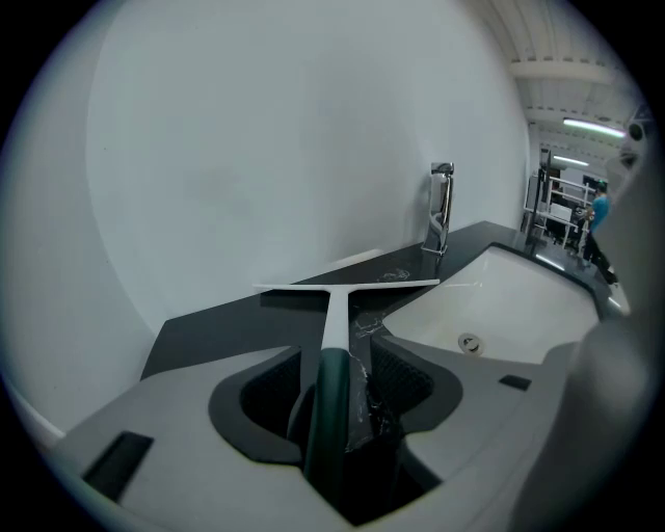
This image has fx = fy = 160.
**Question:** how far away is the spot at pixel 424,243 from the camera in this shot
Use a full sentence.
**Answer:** In camera coordinates, the spot at pixel 424,243 has a depth of 29.6 cm.

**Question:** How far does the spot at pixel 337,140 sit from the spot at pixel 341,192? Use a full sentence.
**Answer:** A string stretched from the spot at pixel 341,192 to the spot at pixel 337,140 would measure 7.3 cm.

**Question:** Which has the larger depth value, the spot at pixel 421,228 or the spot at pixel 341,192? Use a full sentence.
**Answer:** Between the spot at pixel 421,228 and the spot at pixel 341,192, the object deeper in the scene is the spot at pixel 421,228.

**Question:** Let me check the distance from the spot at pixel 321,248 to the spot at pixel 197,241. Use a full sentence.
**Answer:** Measured in 3D, the distance from the spot at pixel 321,248 to the spot at pixel 197,241 is 16.5 cm.

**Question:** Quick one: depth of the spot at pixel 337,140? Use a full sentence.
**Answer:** The z-distance from the camera to the spot at pixel 337,140 is 17.9 cm.

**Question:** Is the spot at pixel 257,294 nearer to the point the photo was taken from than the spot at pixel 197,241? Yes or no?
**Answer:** no

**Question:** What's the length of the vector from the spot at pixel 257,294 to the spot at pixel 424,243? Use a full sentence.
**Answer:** Between the spot at pixel 257,294 and the spot at pixel 424,243, the distance is 32.1 cm.

